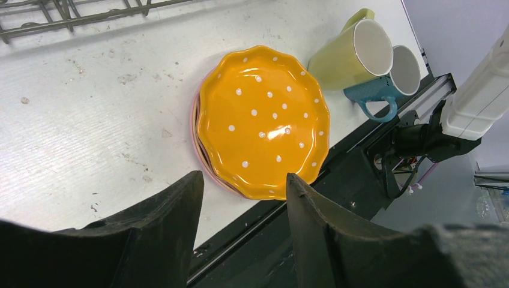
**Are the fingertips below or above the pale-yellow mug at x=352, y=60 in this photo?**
Below

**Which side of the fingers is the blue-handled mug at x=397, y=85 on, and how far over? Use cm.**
Right by 23.6 centimeters

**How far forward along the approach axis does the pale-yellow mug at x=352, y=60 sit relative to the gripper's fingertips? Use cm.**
23.2 centimeters

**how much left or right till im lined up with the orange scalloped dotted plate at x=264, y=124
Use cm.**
Right by 1.8 centimeters

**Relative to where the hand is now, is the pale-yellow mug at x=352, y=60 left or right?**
Right

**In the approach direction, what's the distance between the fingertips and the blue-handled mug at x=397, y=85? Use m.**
0.265 meters

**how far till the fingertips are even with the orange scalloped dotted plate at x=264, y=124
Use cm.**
15.7 centimeters

